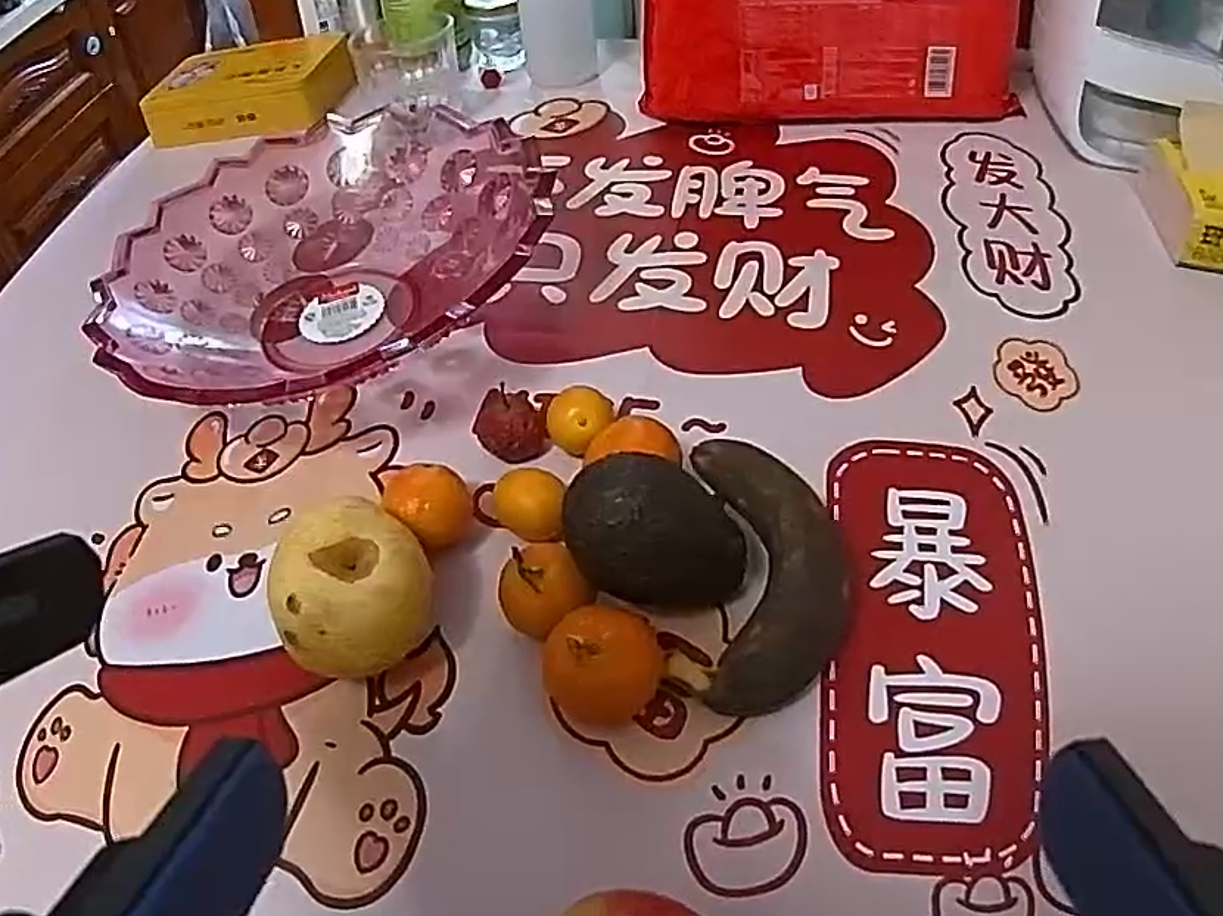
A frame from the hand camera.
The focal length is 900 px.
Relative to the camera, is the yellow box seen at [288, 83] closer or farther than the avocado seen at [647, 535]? farther
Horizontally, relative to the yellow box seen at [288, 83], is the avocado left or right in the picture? right
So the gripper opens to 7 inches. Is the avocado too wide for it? no
